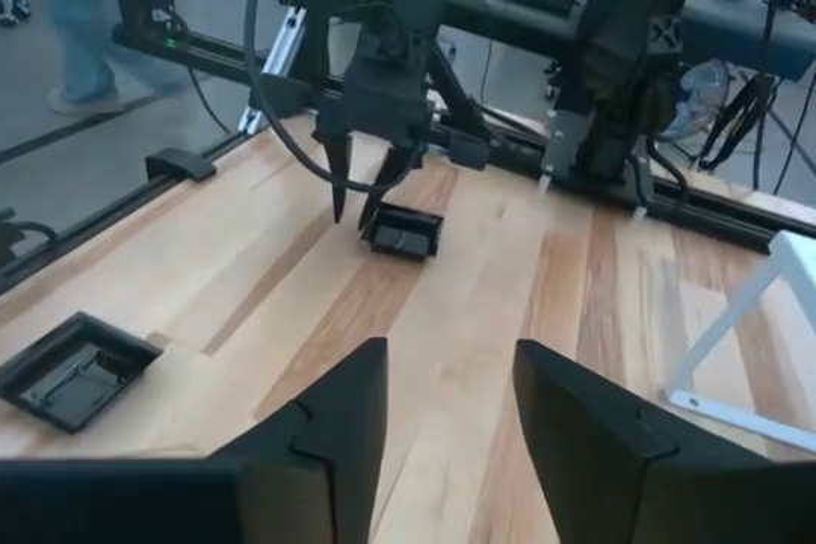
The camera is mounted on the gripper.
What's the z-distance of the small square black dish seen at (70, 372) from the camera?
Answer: approximately 27.1cm
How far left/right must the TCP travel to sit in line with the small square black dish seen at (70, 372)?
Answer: left by 19.9cm
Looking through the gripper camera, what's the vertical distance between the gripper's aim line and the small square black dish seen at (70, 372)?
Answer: down by 9.0cm
